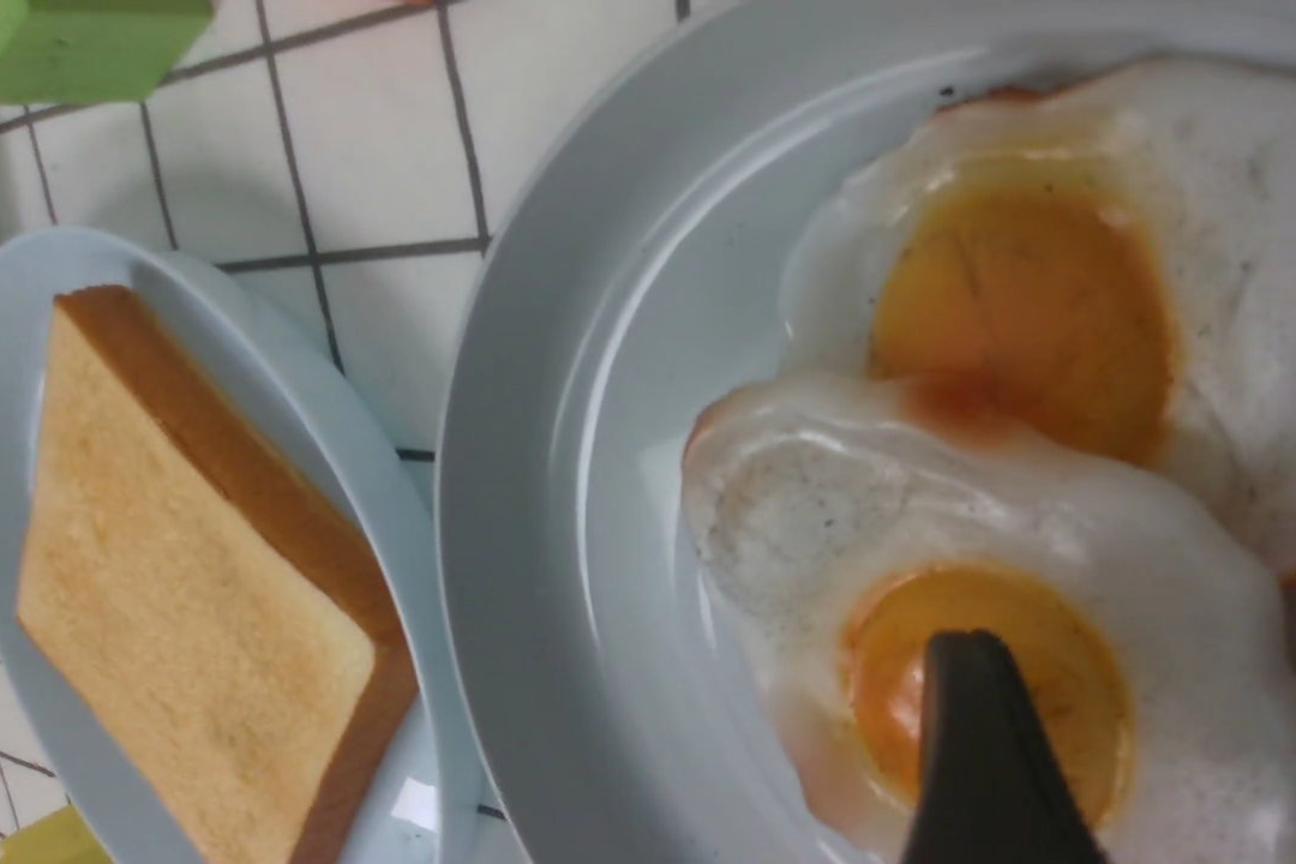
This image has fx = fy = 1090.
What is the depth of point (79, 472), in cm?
26.3
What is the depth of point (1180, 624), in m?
0.111
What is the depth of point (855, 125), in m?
0.145
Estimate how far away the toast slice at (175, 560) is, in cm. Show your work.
Actual size ~ 12.3 cm
Edge pixels: (44, 392), (361, 798)
Size in pixels = sqrt((361 - 44)**2 + (798 - 392)**2) = 515 px
Depth = focal length * actual size / size in pixels = 1090 * 12.3 / 515 = 26.0 cm
